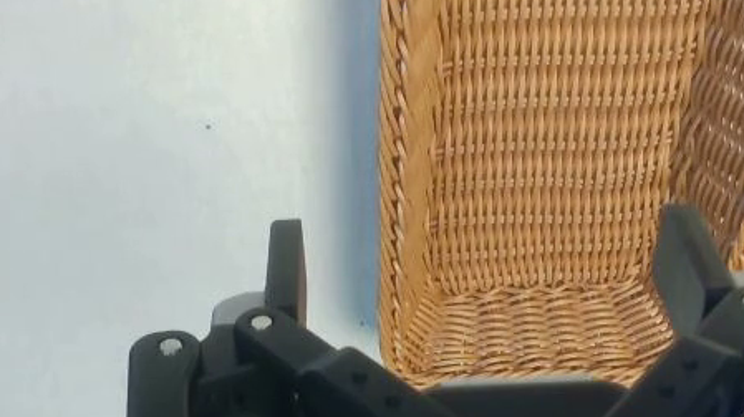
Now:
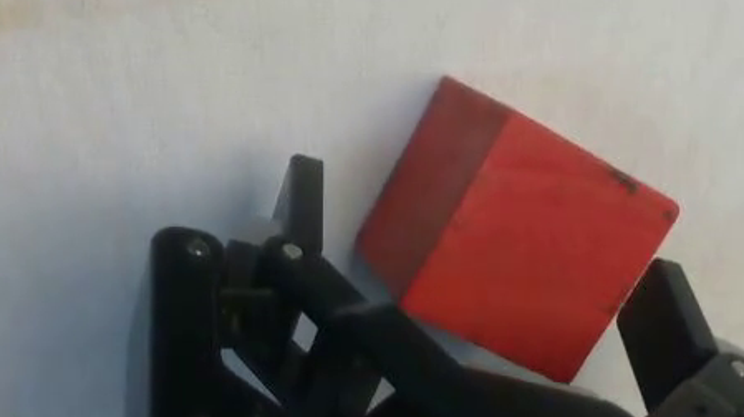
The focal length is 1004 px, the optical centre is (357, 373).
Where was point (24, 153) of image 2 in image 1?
out of view
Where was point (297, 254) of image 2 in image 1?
moved
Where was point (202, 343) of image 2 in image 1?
moved
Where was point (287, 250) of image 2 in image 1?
moved
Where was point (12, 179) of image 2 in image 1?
out of view
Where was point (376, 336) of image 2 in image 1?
moved
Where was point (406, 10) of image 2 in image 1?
out of view
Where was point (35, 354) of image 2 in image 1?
out of view
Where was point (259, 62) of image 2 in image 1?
out of view
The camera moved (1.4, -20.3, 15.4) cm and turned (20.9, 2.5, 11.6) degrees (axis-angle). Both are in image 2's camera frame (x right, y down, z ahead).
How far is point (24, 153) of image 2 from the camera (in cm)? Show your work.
In image 1: out of view, so can't triangulate
Estimated depth ≈ 24.3 cm
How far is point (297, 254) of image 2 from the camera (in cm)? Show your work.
In image 1: it moved, so can't triangulate
Estimated depth ≈ 19.6 cm
